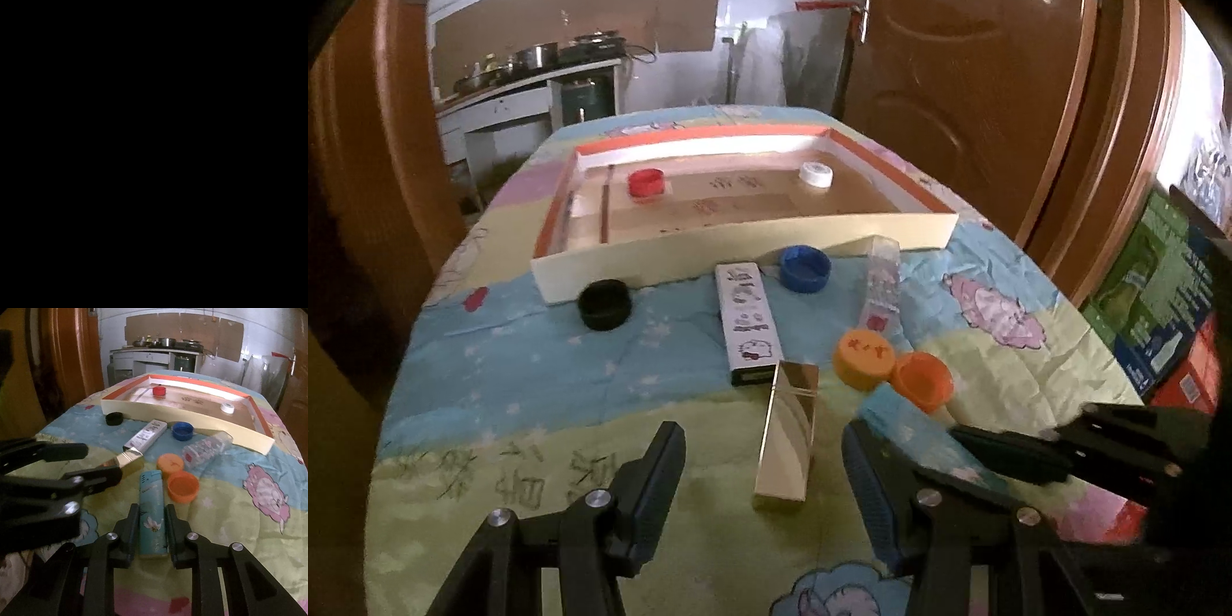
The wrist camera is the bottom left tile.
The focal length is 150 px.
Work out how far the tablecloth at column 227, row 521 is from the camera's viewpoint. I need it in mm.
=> 116 mm
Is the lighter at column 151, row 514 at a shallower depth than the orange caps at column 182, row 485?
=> yes
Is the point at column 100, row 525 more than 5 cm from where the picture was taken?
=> yes
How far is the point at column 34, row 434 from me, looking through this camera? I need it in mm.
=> 241 mm
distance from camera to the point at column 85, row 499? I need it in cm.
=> 13.6 cm
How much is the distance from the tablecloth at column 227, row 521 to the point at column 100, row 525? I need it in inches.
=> 4.6 in
